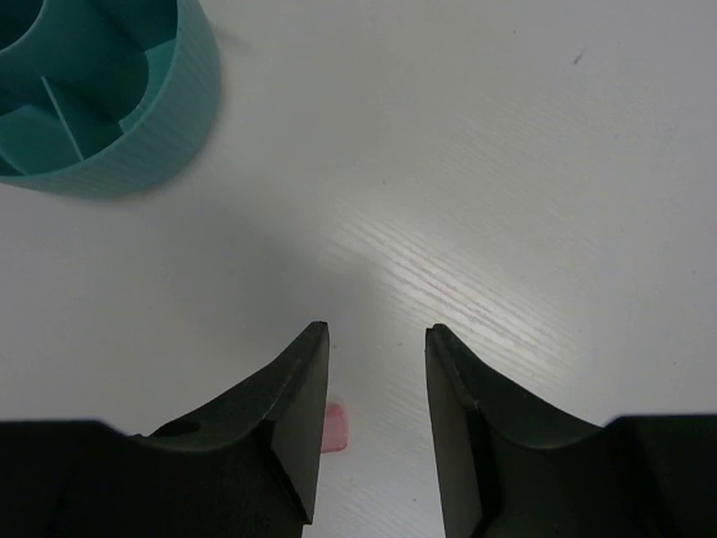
Could you estimate how far the point at <463, 293> is from the camera in inches? Number only. Answer: 12.4
How far is the point at <342, 394> from where the picture was taken in inches? Number only. Answer: 12.4
how far between the point at <544, 426> and the point at <626, 124>
[inches] Number only. Answer: 12.2
the camera and the point at <670, 286> less than 9.6 inches apart? Yes or no? Answer: no
So is the point at <640, 447> further from the camera than 0.9 inches, would you say? Yes or no? Answer: yes
What's the camera's distance to the point at <177, 163> in inches? Number only. Answer: 11.7
Along the viewing direction, how far away is the point at <626, 124> in inches? Number only. Answer: 12.4
